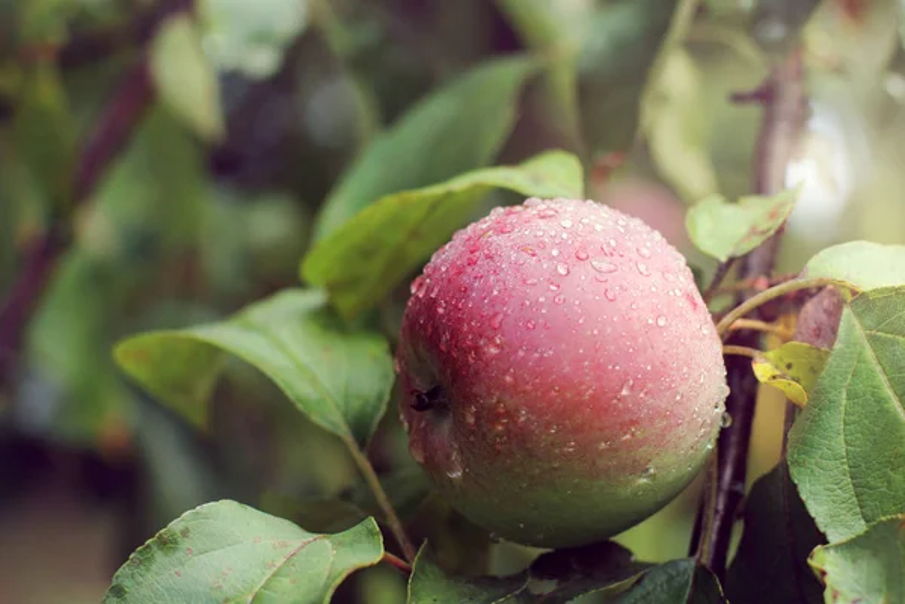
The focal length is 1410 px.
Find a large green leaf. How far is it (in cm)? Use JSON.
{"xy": [282, 354], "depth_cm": 33.8}
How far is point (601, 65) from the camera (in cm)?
43.1
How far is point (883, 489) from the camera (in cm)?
27.1
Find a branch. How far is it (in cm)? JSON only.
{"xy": [754, 268], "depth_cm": 34.2}
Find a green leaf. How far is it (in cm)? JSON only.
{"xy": [420, 227], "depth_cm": 34.0}
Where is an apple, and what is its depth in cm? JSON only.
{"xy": [560, 373], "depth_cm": 27.6}
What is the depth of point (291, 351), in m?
0.340
